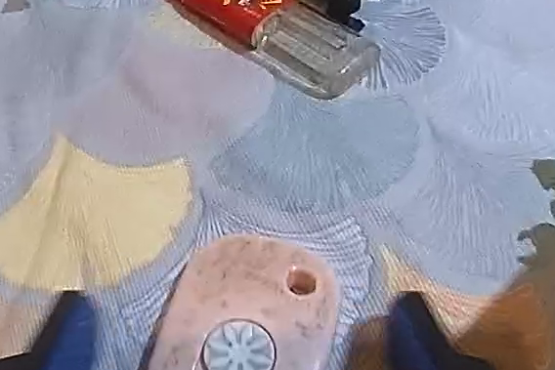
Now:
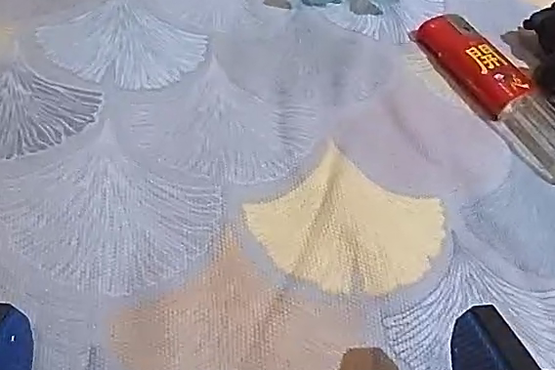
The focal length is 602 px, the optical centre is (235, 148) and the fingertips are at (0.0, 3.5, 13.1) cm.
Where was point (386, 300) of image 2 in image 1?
[122, 287]
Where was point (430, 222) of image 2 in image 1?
[173, 187]
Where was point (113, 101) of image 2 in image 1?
out of view
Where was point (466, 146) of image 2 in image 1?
[216, 91]
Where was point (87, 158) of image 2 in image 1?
out of view
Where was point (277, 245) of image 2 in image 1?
[8, 259]
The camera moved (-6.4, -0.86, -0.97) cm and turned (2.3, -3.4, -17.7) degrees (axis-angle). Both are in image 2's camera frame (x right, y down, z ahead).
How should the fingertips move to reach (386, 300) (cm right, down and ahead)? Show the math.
In image 1: (122, 287)
Lens distortion: small
Without the rotation = (122, 287) rotated by (-2.3, 3.4, 17.7) degrees = (117, 275)
Disparity in x = 117 - 386 = -269 px
Pixels from centre = 117 - 235 = -118 px
Depth = (focal length * move right - pixels from centre * move ahead) / disparity = (602 * (-6.4) - (-118) * (-0.97)) / (-269) = (-3852.8 - 114.46) / (-269) = -3967.26 / (-269) = 14.7 cm
Right of the camera ≈ 3.9 cm
Down from the camera ≈ 3.9 cm
From the fingertips = (right, down, depth) - fingertips = (3.9, 3.9, 14.7) - (0.0, 3.5, 13.1) = (3.9, 0.4, 1.6) cm
Between the fingers? maybe
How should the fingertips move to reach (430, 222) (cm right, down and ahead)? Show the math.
In image 1: (173, 187)
Lens distortion: small
Without the rotation = (173, 187) rotated by (-2.3, 3.4, 17.7) degrees = (196, 195)
Disparity in x = 196 - 430 = -234 px
Pixels from centre = 196 - 235 = -39 px
Depth = (focal length * move right - pixels from centre * move ahead) / disparity = (602 * (-6.4) - (-39) * (-0.97)) / (-234) = (-3852.8 - 37.83) / (-234) = -3890.63 / (-234) = 16.6 cm
Right of the camera ≈ 5.6 cm
Down from the camera ≈ 2.1 cm
From the fingertips = (right, down, depth) - fingertips = (5.6, 2.1, 16.6) - (0.0, 3.5, 13.1) = (5.6, -1.4, 3.5) cm
Between the fingers? no
